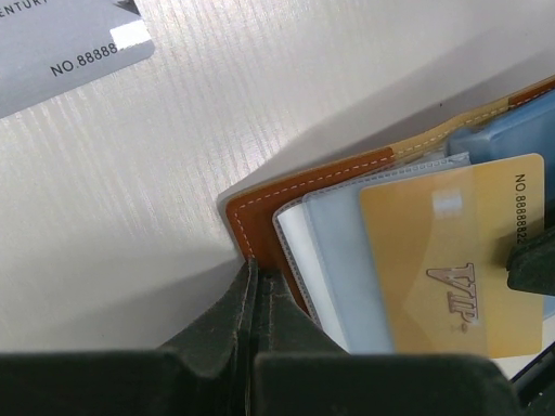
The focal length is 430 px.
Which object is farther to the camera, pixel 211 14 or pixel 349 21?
pixel 349 21

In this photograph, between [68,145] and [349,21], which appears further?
[349,21]

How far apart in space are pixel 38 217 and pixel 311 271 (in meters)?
0.083

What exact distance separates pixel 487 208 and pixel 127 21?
0.390 feet

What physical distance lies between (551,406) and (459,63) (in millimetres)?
241

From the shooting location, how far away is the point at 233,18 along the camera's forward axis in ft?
0.435

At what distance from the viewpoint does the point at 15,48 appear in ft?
0.358

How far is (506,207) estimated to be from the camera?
5.08 inches

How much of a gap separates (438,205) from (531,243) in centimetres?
2.9

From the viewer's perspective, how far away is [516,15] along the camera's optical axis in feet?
0.614

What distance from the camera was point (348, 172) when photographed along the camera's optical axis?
0.453 ft

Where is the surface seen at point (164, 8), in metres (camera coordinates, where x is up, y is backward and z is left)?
(0.057, -0.123, 0.032)

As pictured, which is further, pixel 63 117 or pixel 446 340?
pixel 446 340

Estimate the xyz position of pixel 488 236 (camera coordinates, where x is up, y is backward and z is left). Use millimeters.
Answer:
(-9, -133, -67)

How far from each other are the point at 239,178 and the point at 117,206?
0.039m

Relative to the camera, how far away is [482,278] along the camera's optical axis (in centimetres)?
13.8

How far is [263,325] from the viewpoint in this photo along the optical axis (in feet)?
0.300

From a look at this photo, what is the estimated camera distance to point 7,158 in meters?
0.112

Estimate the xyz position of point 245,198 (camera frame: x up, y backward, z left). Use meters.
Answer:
(0.003, -0.139, 0.010)

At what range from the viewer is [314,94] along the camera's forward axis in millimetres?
150

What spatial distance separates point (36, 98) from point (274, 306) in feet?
0.271
